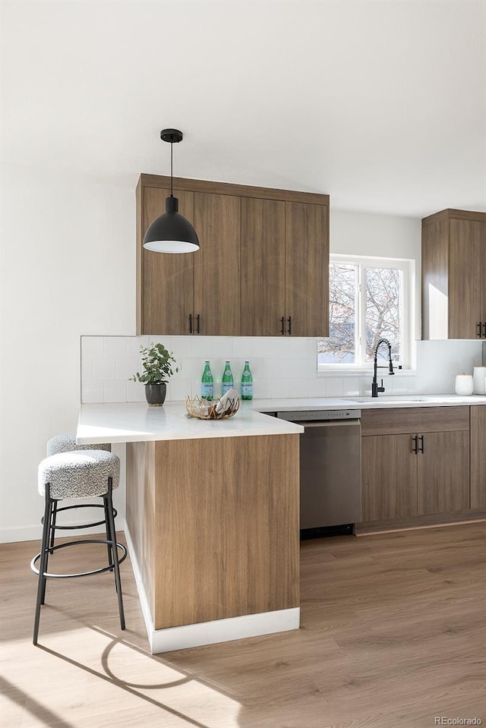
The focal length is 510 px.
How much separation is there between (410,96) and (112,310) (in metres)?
2.32

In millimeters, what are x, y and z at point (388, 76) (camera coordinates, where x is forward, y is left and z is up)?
(2246, -644, 1274)

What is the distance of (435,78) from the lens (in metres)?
2.27

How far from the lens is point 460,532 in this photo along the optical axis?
375 cm

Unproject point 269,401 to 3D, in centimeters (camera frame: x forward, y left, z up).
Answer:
(386, -20, -28)

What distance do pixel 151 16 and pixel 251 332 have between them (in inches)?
83.7

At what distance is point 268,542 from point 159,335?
1.74m

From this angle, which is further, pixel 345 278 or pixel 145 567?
pixel 345 278

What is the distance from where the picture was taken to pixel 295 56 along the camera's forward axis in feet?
6.86

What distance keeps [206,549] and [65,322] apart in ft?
6.67

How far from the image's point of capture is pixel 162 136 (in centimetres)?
279

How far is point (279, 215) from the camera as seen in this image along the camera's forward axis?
372 centimetres

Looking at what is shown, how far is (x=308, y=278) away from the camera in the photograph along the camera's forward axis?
12.5 feet

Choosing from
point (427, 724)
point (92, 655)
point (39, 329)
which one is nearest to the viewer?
point (427, 724)

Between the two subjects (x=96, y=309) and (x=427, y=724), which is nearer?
(x=427, y=724)

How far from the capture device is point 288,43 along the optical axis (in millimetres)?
2006

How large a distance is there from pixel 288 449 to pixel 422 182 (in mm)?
2337

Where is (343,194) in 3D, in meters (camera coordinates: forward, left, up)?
(3.89, -0.77, 1.30)

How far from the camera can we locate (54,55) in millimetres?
2096

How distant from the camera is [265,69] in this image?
2.18m

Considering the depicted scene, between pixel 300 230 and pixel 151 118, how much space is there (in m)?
1.48

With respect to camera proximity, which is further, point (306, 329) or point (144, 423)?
point (306, 329)

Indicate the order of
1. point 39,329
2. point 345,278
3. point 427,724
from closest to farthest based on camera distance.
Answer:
point 427,724, point 39,329, point 345,278
